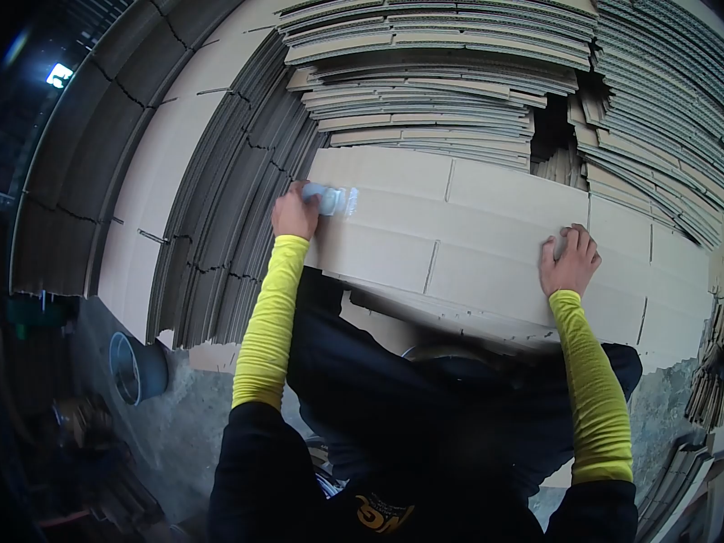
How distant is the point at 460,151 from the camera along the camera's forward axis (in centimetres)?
57.6

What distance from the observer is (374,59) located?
373 millimetres

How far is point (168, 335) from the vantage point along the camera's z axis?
464mm

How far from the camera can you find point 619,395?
19.4cm

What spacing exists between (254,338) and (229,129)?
1.280ft

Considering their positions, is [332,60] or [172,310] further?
[172,310]

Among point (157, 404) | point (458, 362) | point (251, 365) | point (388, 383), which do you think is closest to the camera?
point (251, 365)

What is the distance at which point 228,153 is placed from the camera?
474mm

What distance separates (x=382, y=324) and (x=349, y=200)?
0.508 metres

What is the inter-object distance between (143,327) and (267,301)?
0.798 ft

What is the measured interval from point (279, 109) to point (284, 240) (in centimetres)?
36.3

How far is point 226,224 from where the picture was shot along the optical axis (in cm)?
55.7

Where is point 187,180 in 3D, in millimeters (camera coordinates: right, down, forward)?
(-300, -155, 389)

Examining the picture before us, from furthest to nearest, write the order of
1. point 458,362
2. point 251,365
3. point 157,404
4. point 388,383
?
point 157,404
point 458,362
point 388,383
point 251,365

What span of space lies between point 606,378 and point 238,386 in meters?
0.502

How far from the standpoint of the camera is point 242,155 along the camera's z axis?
0.526 metres

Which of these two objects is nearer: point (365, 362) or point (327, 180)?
point (365, 362)

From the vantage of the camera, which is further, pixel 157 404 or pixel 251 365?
pixel 157 404

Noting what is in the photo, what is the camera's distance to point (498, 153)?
1.787ft

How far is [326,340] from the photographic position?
1.512 ft

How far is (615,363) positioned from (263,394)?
2.147 ft

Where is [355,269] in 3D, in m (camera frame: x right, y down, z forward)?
(-0.012, -0.004, 0.533)

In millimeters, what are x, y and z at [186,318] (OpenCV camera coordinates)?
(-374, 96, 499)
